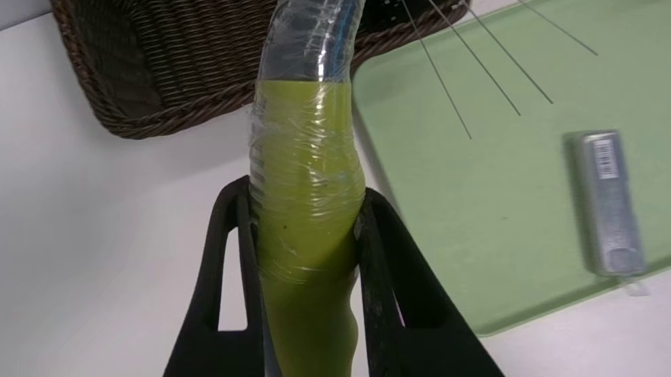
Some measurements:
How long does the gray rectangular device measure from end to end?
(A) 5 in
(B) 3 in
A
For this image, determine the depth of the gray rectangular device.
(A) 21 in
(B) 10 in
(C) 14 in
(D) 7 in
C
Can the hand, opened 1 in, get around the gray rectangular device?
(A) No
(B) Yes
A
